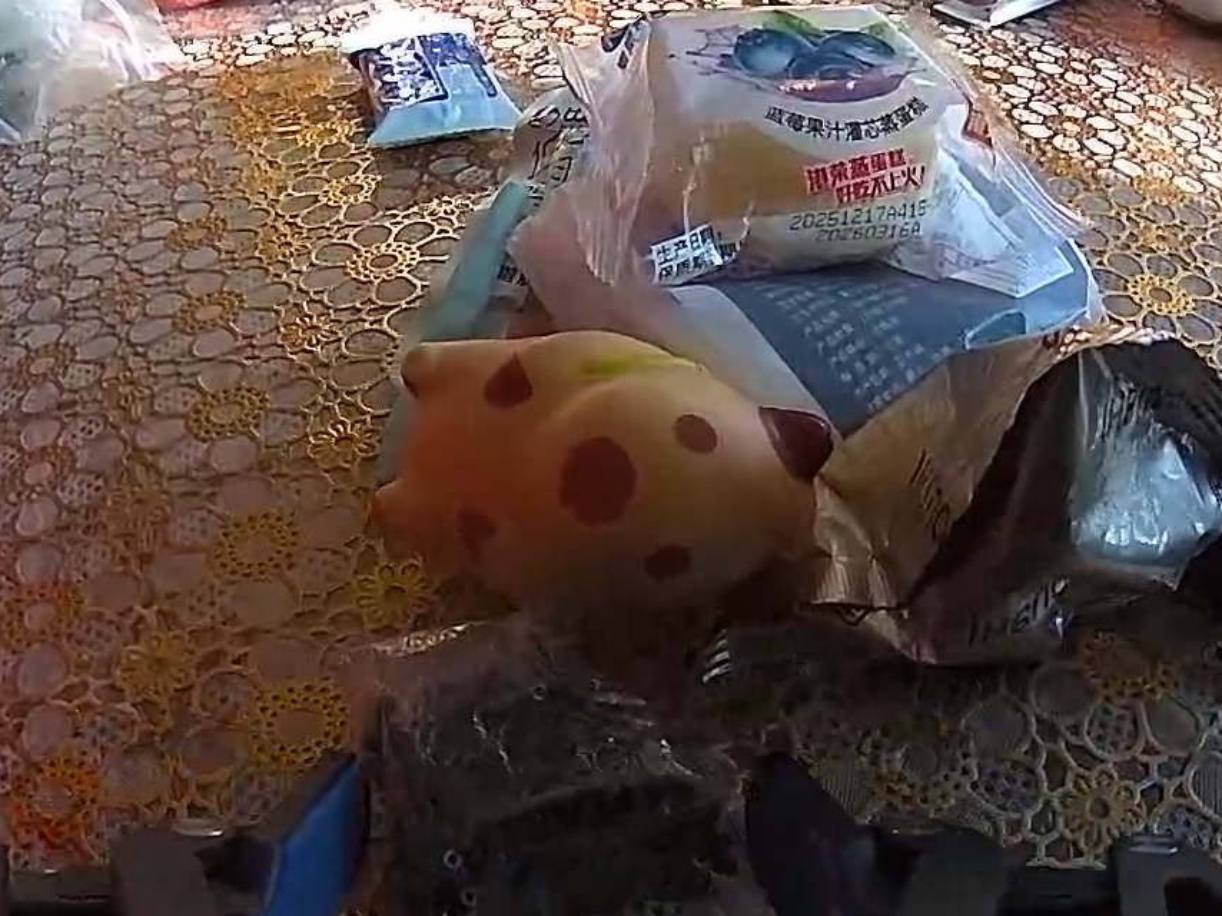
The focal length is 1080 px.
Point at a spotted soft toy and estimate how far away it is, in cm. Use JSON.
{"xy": [580, 473], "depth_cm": 15.5}
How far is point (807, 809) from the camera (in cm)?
11.2
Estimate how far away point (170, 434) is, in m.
0.241
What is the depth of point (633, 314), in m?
0.194
